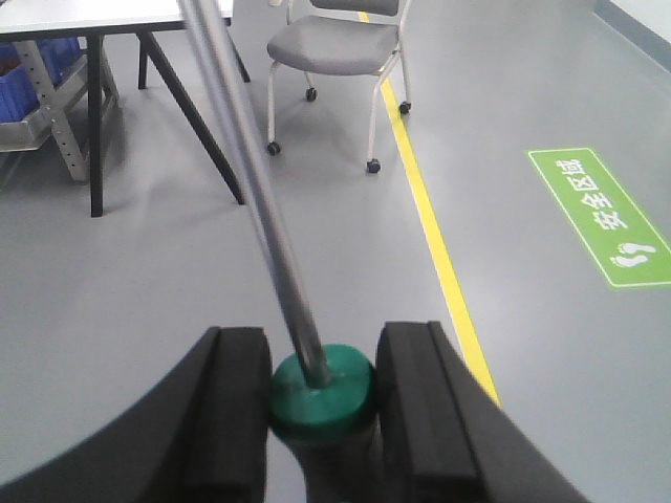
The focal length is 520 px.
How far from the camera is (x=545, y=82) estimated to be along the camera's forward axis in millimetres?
2580

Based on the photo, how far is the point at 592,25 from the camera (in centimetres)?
311.0

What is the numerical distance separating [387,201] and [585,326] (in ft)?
2.503

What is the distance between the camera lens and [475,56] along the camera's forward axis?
2816mm

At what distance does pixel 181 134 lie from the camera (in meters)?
2.291

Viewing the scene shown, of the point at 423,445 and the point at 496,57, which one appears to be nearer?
the point at 423,445

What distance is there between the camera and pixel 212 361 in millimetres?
98

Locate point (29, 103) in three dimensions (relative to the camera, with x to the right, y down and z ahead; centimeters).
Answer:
(-99.7, -42.4, 177.2)

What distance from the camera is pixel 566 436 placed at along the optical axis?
1.238 metres

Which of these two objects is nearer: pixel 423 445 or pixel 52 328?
pixel 423 445

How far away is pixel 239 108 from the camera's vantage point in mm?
80

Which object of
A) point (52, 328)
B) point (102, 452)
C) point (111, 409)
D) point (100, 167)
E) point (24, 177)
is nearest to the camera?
point (102, 452)

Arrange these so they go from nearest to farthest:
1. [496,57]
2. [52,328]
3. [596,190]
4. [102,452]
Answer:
[102,452], [52,328], [596,190], [496,57]

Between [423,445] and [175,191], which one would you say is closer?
[423,445]

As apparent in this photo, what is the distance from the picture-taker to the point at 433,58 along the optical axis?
2801 millimetres

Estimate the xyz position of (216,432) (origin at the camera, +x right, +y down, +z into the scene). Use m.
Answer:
(-0.017, 0.032, 0.082)

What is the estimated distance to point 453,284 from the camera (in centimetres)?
160.1

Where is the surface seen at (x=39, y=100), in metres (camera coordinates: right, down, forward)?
(-0.977, -0.440, 1.794)

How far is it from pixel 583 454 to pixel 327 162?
4.360 ft

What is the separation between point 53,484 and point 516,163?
2.174 meters

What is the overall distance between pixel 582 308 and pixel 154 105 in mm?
2024

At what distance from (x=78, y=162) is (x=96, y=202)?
0.737 feet

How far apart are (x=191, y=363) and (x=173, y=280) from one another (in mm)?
1613
